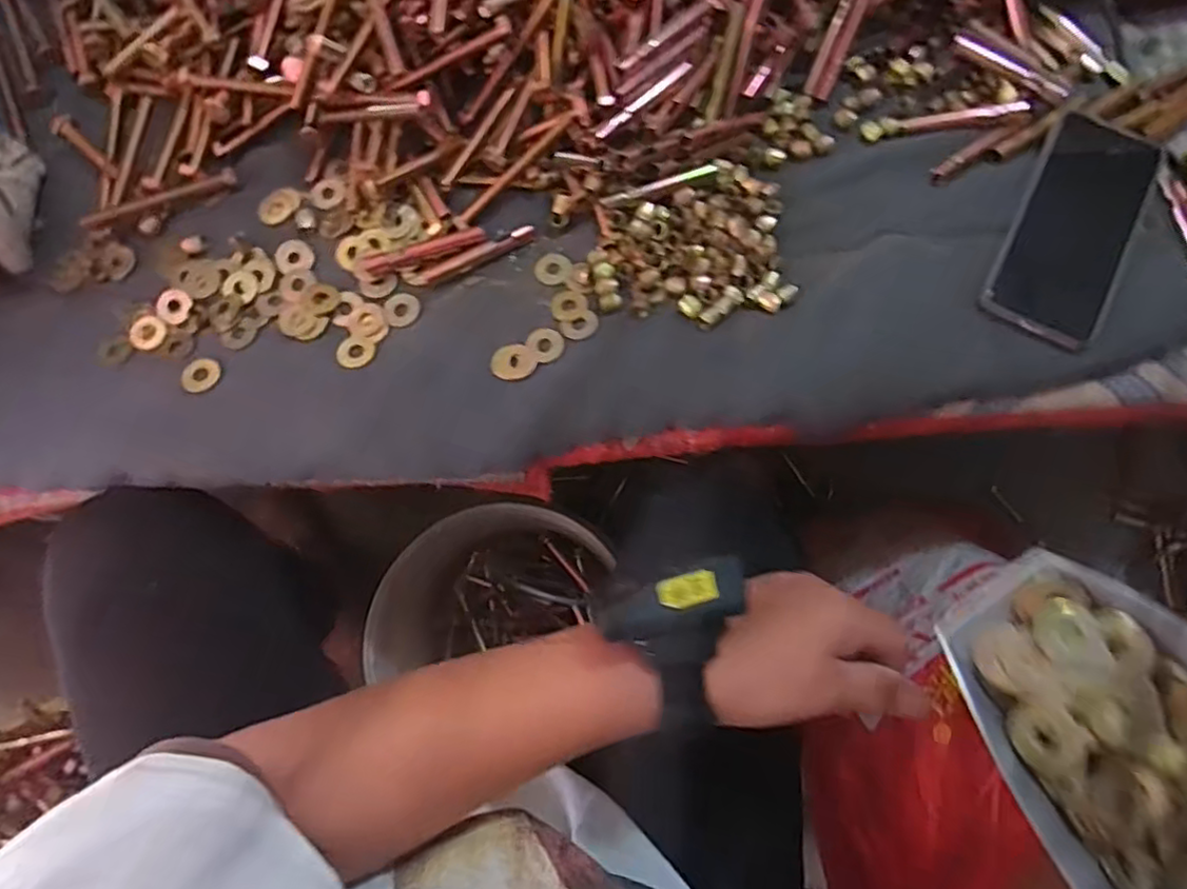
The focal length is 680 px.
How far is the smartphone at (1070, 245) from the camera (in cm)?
46.7
